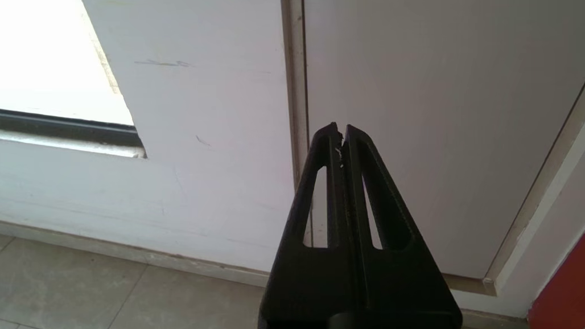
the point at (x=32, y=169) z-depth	1.214 m
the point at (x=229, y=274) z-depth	1.309 m
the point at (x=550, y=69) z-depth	0.628 m
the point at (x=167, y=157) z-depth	1.009 m
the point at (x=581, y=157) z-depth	0.685 m
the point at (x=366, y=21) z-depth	0.659 m
